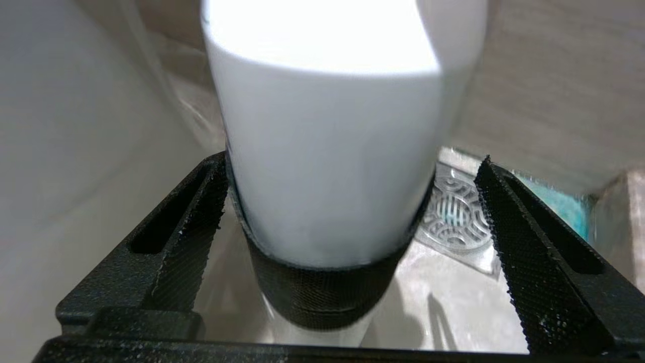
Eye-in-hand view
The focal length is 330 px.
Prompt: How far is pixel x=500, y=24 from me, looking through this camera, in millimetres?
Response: 260 millimetres

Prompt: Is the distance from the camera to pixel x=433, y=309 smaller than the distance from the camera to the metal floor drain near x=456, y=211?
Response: yes

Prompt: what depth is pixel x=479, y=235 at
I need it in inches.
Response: 11.4 inches

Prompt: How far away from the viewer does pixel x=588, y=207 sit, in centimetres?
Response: 30.8 centimetres

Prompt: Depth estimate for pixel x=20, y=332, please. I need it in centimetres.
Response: 17.1 centimetres

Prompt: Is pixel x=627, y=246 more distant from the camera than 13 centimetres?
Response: yes

